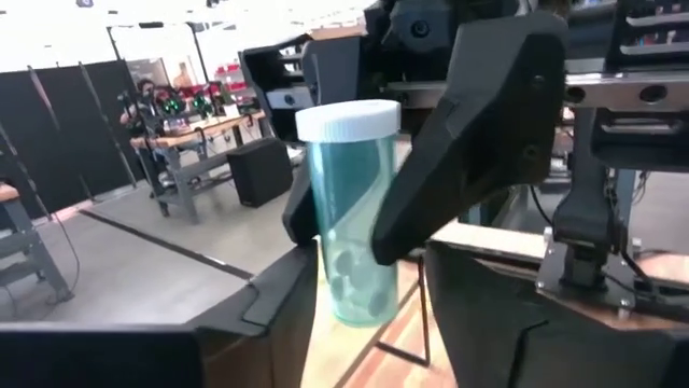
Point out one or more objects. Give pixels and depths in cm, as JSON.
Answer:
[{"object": "green medicine bottle", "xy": [354, 205], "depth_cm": 10.1}]

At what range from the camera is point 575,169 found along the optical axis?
1.584 feet

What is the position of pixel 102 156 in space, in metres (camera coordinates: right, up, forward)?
(-3.040, 0.498, 4.304)

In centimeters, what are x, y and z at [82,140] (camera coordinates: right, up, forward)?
(-316.8, 67.2, 413.4)

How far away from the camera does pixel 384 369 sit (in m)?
0.488

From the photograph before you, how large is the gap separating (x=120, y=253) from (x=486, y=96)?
11.944 ft

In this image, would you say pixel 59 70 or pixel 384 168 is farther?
pixel 59 70

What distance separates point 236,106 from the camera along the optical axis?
3.766 m

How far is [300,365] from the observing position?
0.083 metres

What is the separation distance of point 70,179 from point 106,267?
6.460 ft

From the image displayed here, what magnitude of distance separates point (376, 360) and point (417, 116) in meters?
0.432

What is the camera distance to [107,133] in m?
4.299

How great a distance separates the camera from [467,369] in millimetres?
79

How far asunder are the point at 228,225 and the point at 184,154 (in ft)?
3.594

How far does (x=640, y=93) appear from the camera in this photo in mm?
115

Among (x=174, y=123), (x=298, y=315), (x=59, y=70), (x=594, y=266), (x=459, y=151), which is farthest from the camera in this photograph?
(x=59, y=70)

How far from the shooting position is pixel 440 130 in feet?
0.338

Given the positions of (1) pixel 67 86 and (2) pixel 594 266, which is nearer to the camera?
(2) pixel 594 266
